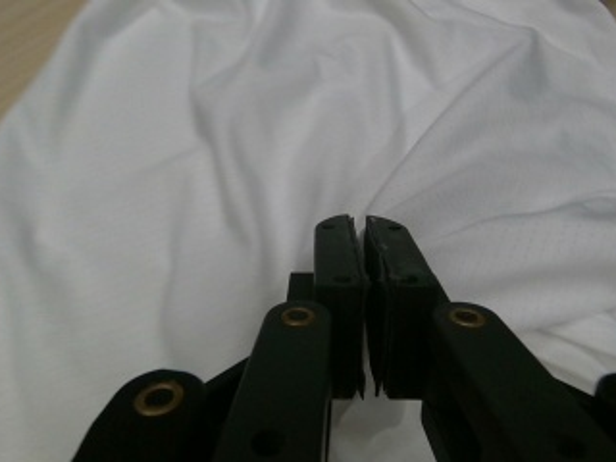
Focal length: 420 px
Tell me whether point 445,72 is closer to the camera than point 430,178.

no

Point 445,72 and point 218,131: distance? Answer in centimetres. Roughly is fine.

11

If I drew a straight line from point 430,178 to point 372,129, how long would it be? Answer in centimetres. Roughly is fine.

3

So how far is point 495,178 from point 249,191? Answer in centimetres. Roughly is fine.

10

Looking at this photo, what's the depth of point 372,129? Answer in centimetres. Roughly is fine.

17

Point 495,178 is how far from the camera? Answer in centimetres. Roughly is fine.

16

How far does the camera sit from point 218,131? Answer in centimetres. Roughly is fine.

17

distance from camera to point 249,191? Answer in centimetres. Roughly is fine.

16

